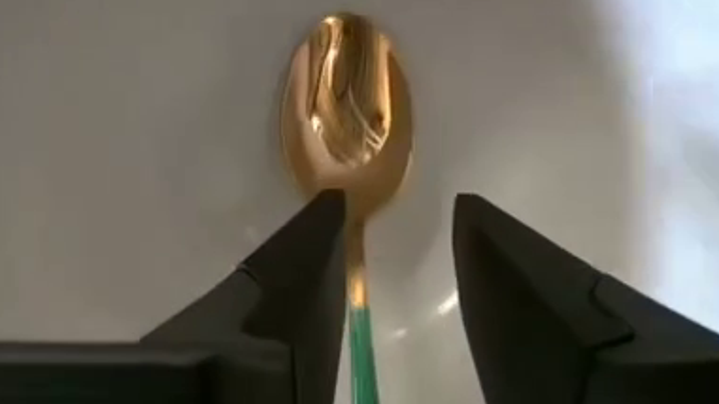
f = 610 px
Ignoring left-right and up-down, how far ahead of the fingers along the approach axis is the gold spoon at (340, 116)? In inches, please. The gold spoon at (340, 116) lies ahead of the gripper tips, along the gripper axis, by 2.1 in.
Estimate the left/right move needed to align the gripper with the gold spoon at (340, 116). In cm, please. The lateral offset of the gold spoon at (340, 116) from the gripper fingertips is 1.4 cm to the left.
